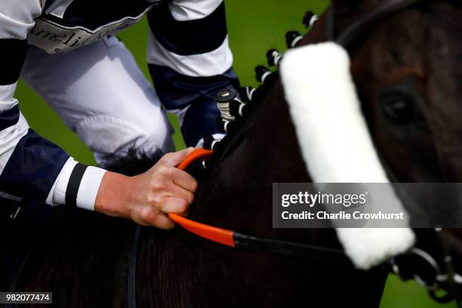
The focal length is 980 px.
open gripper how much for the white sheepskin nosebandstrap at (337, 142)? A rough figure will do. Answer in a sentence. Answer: A gripper closing on the white sheepskin nosebandstrap at (337, 142) needs an opening of about 9 cm.
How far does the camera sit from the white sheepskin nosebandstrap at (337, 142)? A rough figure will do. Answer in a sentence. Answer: The camera sees the white sheepskin nosebandstrap at (337, 142) at a depth of 128 cm.
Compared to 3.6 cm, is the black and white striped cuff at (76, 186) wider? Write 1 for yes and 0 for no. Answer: 1
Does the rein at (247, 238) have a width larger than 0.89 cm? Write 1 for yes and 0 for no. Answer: 1
